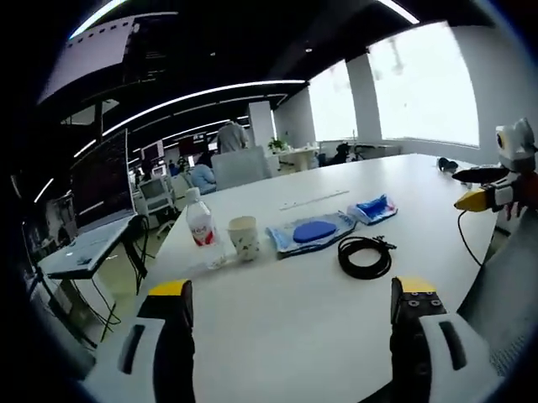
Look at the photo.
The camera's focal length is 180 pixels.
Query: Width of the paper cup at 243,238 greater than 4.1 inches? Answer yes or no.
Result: No
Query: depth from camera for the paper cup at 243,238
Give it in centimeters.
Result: 34.6 centimeters
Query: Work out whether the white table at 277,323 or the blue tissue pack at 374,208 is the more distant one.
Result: The blue tissue pack
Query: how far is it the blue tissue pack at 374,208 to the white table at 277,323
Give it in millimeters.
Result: 398 millimeters
